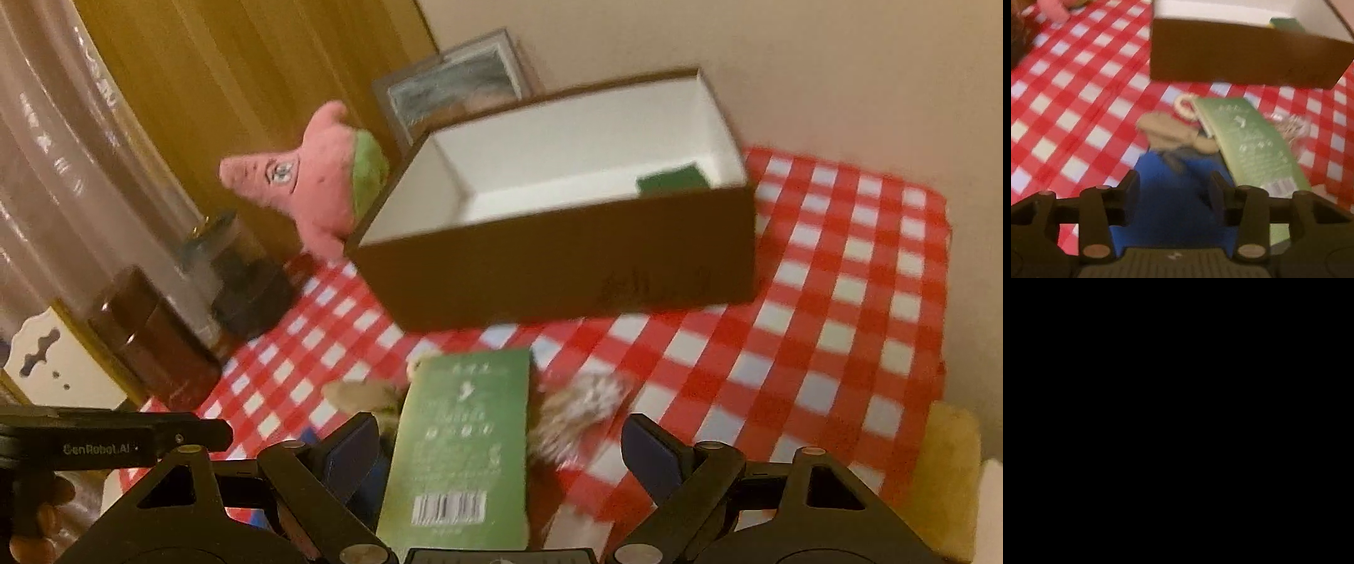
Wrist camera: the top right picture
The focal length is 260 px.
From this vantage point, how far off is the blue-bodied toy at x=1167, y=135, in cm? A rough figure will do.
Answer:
It's 29 cm away.
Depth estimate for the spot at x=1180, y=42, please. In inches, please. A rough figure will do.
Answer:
13 in or so.
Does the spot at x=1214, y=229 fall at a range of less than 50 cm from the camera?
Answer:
yes
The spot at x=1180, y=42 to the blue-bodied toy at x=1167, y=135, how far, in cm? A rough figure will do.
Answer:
About 13 cm, straight-line.
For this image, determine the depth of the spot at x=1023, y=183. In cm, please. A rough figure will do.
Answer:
Roughly 28 cm from the viewpoint.
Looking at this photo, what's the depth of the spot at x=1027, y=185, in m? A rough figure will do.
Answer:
I'd estimate 0.28 m.
